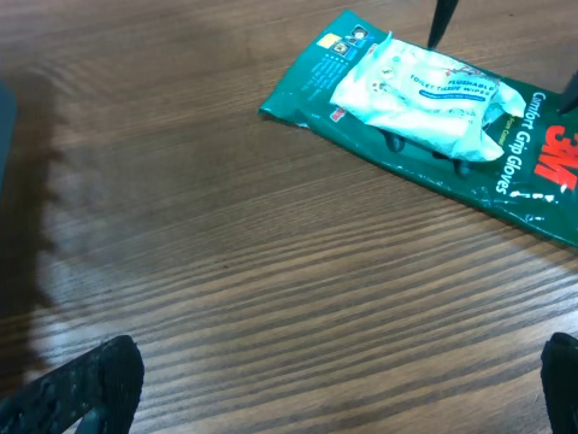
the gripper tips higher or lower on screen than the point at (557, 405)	higher
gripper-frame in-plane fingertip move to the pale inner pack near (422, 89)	right: 6 cm and up: 3 cm
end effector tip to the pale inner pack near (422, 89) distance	23 cm
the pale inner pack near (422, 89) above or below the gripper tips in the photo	above
